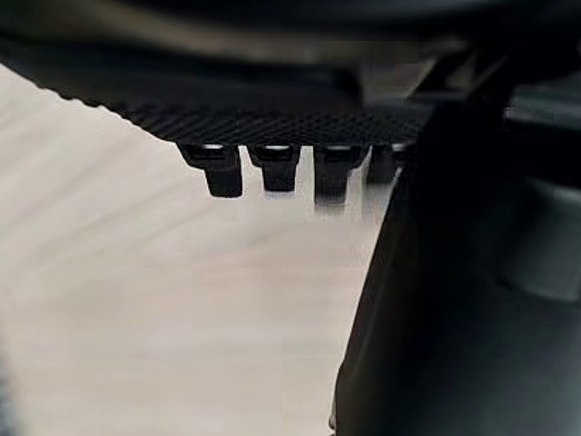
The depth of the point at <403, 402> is 52 millimetres.
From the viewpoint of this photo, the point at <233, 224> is 363 millimetres away.
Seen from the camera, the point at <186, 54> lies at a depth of 52 millimetres.
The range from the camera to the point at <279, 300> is 350 millimetres.
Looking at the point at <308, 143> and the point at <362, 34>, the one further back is the point at <308, 143>.
